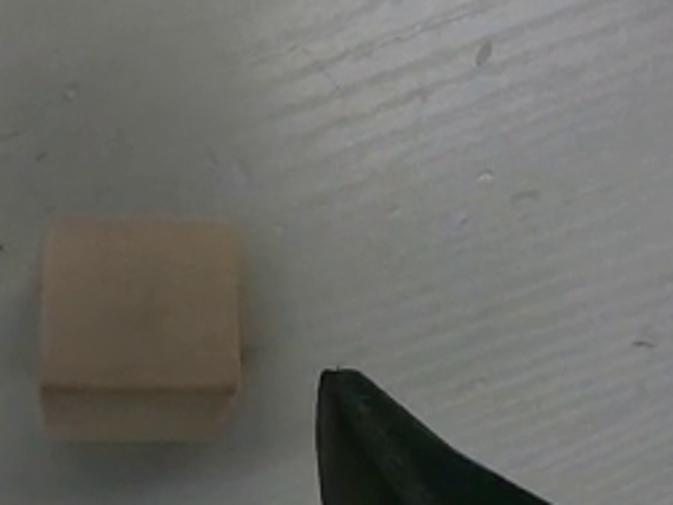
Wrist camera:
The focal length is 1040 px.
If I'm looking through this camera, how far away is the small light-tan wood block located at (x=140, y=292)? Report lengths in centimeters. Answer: About 15.3 centimeters
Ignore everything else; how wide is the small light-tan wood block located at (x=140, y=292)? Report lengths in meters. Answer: About 0.029 meters
